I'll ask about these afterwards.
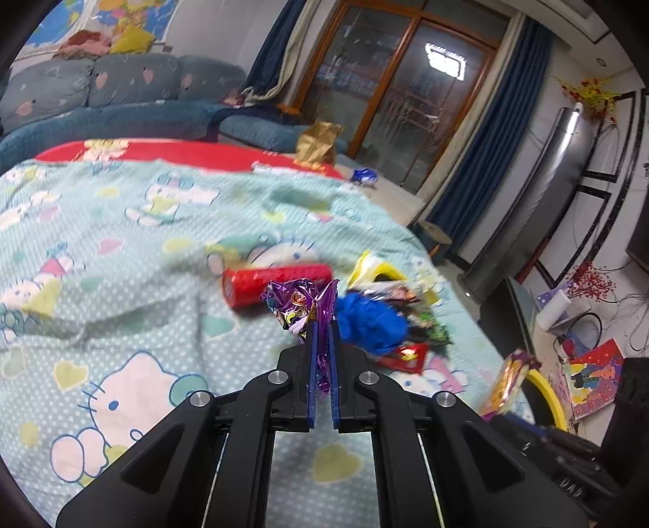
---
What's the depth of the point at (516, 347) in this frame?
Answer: From where the picture was taken, the point at (516, 347) is about 73.4 cm away.
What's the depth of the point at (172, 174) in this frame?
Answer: The camera depth at the point at (172, 174) is 27.8 cm.
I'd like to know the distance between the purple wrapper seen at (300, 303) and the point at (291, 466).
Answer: A straight line from the purple wrapper seen at (300, 303) to the point at (291, 466) would be 10.2 cm long.
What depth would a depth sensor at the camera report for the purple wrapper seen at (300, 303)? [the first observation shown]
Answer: The estimated depth of the purple wrapper seen at (300, 303) from the camera is 14.3 cm.
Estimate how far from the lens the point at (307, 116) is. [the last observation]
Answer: The point at (307, 116) appears at a camera distance of 244.6 cm.
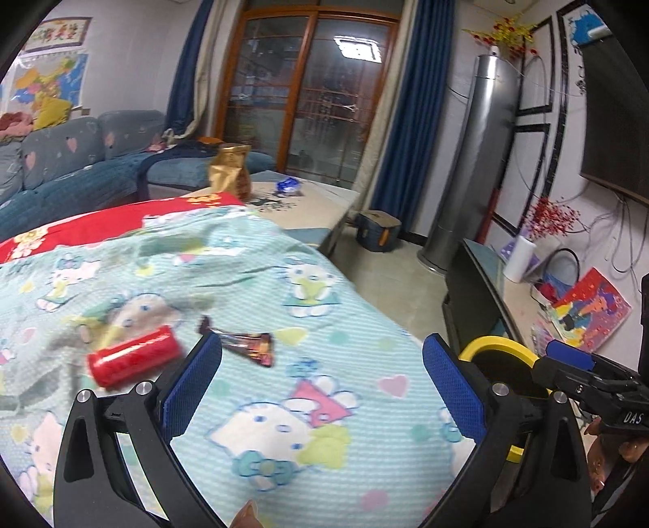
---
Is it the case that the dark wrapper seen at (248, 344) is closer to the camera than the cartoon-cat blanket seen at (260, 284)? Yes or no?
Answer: Yes
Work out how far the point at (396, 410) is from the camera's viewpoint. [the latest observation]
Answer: Along the camera's viewing axis, the point at (396, 410) is 19.1 cm out.
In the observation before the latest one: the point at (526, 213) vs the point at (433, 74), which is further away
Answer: Out of the point at (526, 213) and the point at (433, 74), the one further from the camera is the point at (433, 74).
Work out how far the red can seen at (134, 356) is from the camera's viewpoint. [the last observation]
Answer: The red can seen at (134, 356) sits 15.7 cm from the camera.
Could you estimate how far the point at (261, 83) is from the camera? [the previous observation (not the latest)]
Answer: In camera coordinates, the point at (261, 83) has a depth of 195.6 cm.
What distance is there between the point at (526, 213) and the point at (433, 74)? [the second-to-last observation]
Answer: Measured point to point, the point at (526, 213) and the point at (433, 74) are 157.4 cm apart.
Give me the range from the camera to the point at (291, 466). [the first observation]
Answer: The camera is separated from the point at (291, 466) by 11.2 cm.
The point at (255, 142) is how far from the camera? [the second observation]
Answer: The point at (255, 142) has a depth from the camera of 237.6 cm.
